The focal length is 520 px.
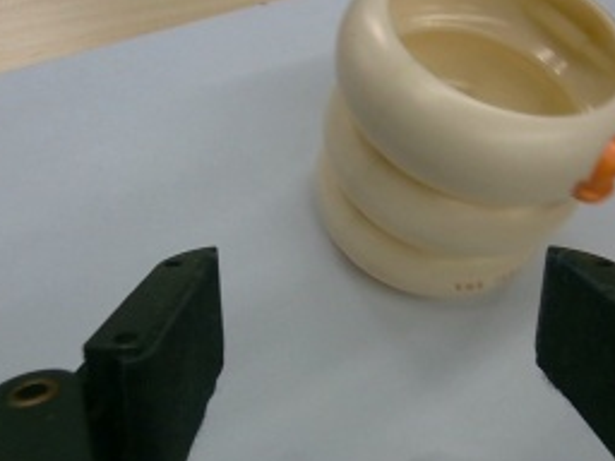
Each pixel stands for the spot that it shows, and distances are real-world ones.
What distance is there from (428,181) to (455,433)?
0.318 feet

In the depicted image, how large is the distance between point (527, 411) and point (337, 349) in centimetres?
7.8

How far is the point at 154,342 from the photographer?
0.230 feet

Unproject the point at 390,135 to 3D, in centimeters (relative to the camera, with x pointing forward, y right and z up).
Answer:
(15.5, 2.5, 2.8)

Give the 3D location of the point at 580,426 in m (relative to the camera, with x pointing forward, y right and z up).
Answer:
(0.194, 0.106, -0.076)

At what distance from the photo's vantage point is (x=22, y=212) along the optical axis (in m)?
0.22

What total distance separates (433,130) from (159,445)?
11.0 cm

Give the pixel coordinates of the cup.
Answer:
(484, 126)

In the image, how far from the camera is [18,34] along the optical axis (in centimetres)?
31.2

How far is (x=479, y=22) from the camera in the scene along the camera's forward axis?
19.5cm

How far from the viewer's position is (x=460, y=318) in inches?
8.46

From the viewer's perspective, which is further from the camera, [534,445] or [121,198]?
[121,198]

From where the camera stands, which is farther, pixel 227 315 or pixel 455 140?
pixel 227 315

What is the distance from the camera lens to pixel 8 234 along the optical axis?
217mm

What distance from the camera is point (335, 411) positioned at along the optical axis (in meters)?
0.19

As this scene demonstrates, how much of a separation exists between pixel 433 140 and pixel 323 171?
75 millimetres

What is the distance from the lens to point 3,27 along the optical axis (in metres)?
0.31

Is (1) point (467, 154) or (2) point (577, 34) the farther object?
(2) point (577, 34)
